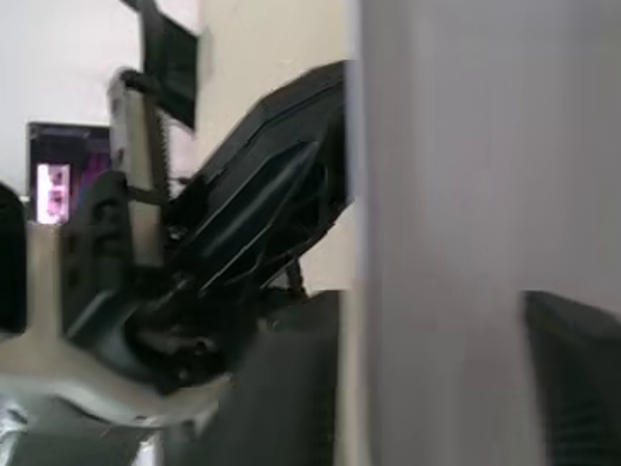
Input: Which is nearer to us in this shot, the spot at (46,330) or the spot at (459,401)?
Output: The spot at (459,401).
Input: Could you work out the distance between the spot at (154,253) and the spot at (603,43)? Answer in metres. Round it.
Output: About 0.11m.
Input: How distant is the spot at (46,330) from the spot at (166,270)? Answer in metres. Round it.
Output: About 0.03m.
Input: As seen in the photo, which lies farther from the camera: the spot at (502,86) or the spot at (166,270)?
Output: The spot at (166,270).
